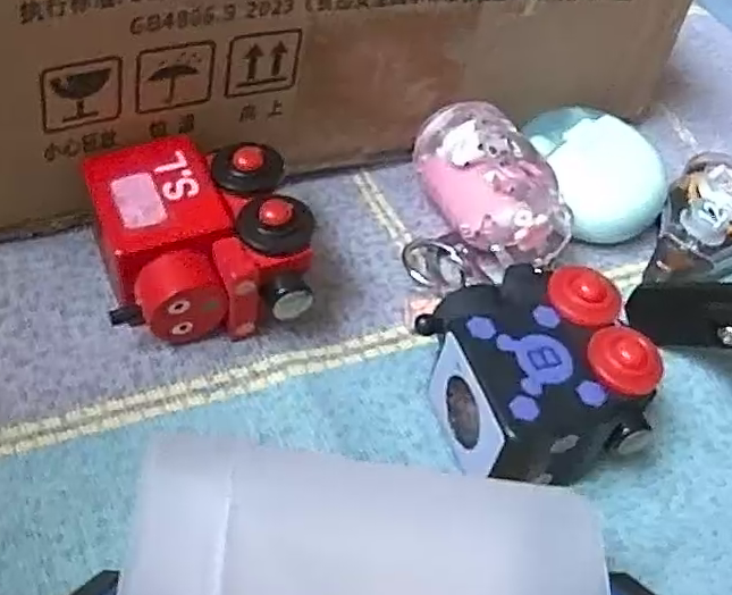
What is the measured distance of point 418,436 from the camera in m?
0.198

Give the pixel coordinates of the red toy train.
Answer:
(195, 242)

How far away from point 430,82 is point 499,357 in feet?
0.326

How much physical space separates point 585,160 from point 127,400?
0.154 m

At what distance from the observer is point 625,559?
0.608ft

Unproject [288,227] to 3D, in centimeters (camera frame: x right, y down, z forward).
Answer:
(-1.8, -1.6, 19.8)

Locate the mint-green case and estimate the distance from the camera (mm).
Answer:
(604, 170), 253 mm

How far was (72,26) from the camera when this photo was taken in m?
0.177

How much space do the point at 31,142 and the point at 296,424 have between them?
0.310ft

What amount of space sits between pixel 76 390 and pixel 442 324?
0.087 m

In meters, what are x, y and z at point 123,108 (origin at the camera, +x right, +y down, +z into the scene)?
(-0.060, -0.048, 0.201)

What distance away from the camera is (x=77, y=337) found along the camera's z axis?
198 millimetres

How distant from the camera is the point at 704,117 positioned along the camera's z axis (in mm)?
337

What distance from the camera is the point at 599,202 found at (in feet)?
0.812

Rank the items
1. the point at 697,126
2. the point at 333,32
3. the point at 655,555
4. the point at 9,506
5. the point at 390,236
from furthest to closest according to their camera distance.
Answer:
the point at 697,126
the point at 390,236
the point at 333,32
the point at 655,555
the point at 9,506

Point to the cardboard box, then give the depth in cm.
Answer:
(263, 55), 21.0 cm

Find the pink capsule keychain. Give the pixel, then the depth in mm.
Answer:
(496, 185), 231 mm

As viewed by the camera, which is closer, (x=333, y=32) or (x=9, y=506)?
(x=9, y=506)

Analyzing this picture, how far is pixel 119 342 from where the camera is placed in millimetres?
200

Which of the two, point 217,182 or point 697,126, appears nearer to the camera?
point 217,182

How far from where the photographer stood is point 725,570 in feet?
0.615
